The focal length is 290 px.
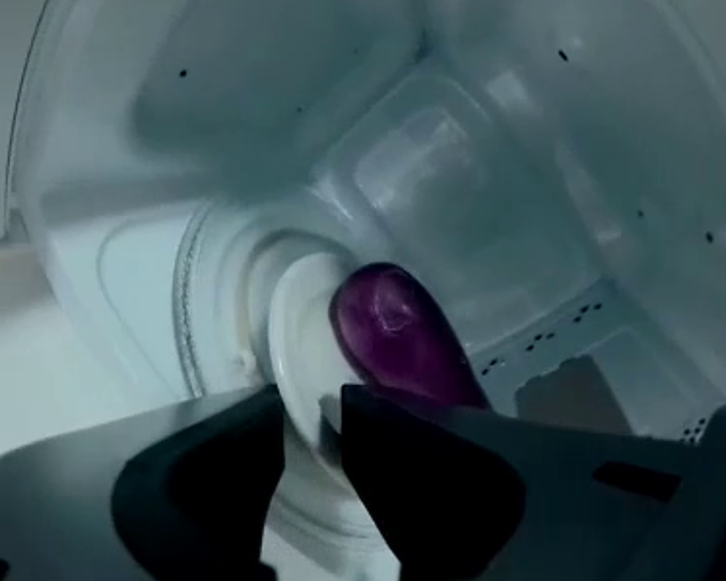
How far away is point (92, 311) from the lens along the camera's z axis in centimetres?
8.8

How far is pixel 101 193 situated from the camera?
0.094 metres

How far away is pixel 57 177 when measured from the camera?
7.1 cm

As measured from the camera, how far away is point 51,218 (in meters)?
0.077

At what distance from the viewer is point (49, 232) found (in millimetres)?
78

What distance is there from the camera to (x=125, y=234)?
0.108 m

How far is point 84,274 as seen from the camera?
0.292 feet

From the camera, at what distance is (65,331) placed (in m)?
0.093

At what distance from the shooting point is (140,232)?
114 mm
